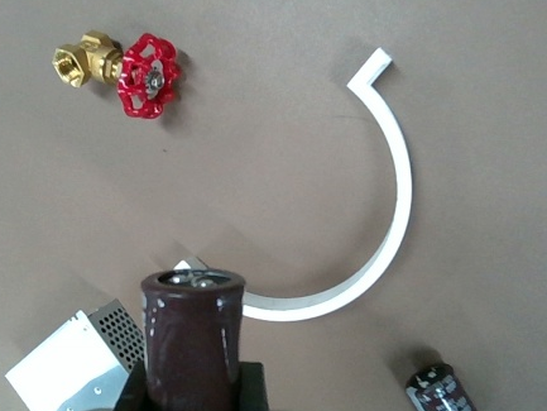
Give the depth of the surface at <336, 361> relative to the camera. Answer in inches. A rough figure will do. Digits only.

13

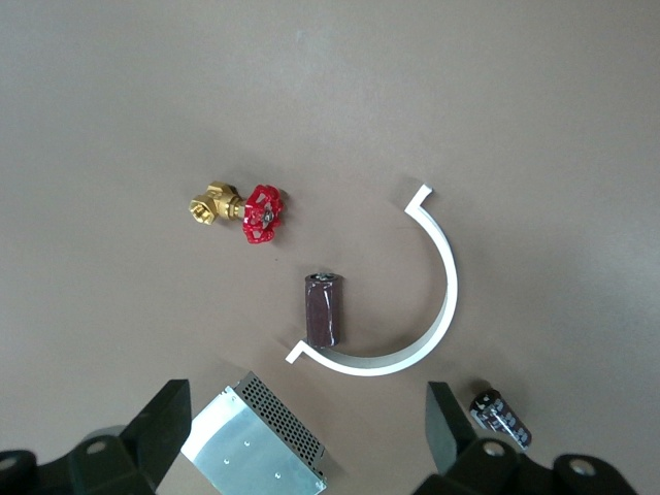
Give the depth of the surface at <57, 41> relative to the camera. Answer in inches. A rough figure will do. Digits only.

15

